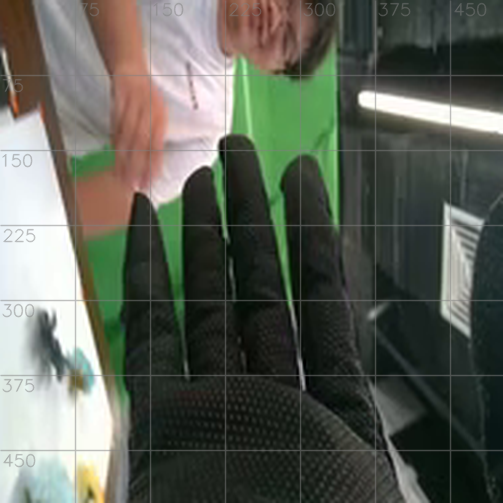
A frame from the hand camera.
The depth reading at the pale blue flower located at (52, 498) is 231 millimeters.
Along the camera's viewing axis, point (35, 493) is 230 millimeters out.
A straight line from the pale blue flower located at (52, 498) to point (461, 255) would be 1392 millimeters long.
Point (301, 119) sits 1210 millimeters from the camera.
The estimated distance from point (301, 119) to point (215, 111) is 642 millimeters.
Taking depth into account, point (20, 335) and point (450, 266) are 1437 millimeters apart.
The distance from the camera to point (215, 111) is 641 millimeters.
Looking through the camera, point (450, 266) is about 1271 millimeters away.
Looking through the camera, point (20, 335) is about 262 millimeters away.
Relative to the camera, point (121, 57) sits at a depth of 444 millimeters.
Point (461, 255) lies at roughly 1216 millimeters from the camera.
